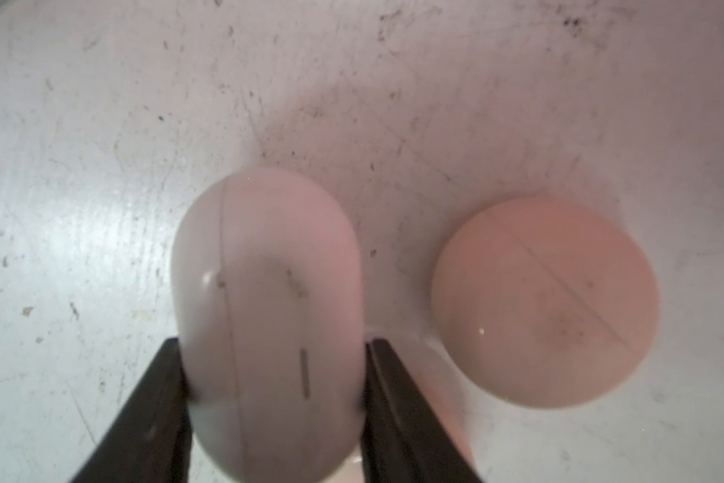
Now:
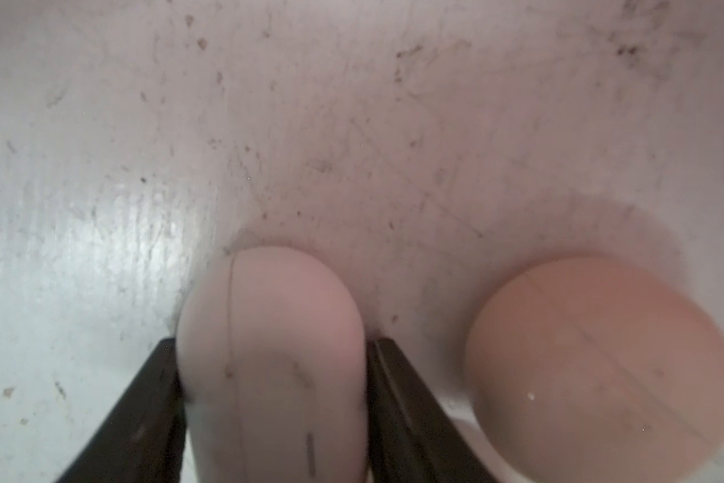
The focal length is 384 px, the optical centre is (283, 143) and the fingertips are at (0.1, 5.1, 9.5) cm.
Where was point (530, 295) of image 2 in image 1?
[488, 225]
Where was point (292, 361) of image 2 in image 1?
[285, 268]
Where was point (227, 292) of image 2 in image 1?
[220, 200]
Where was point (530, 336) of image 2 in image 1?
[485, 257]
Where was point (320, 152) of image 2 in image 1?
[313, 99]
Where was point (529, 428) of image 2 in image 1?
[485, 352]
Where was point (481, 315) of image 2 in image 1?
[446, 249]
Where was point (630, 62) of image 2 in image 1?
[574, 32]
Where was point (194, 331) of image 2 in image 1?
[187, 238]
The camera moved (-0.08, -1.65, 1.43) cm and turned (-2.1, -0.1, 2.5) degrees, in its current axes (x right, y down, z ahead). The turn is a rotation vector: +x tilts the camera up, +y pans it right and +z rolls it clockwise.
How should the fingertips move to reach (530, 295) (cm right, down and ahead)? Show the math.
In image 1: (488, 225)
Lens distortion: small
With the camera's turn undone = (488, 225) rotated by (2.1, 0.1, -2.5) degrees = (491, 202)
Parallax in y = 202 − 295 = -93 px
Pixels from centre = 202 − 143 = 59 px
Depth = (focal length × move down − pixels from centre × move ahead) / parallax = (384 × (-1.65) − 59 × 1.43) / (-93) = (-633.6 − 84.37) / (-93) = -717.97 / (-93) = 7.7 cm
Right of the camera ≈ 5.0 cm
Down from the camera ≈ 2.8 cm
Offset = (right, down, depth) − fingertips = (5.0, 2.8, 7.7) − (0.1, 5.1, 9.5) = (4.9, -2.3, -1.8) cm
Between the fingers? no
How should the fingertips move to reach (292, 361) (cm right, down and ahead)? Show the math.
In image 1: (285, 268)
Lens distortion: small
With the camera's turn undone = (285, 268) rotated by (2.1, 0.1, -2.5) degrees = (291, 252)
Parallax in y = 252 − 361 = -109 px
Pixels from centre = 252 − 143 = 109 px
Depth = (focal length × move down − pixels from centre × move ahead) / parallax = (384 × (-1.65) − 109 × 1.43) / (-109) = (-633.6 − 155.87) / (-109) = -789.47 / (-109) = 7.2 cm
Right of the camera ≈ 0.2 cm
Down from the camera ≈ 3.8 cm
Offset = (right, down, depth) − fingertips = (0.2, 3.8, 7.2) − (0.1, 5.1, 9.5) = (0.1, -1.3, -2.3) cm
Between the fingers? no
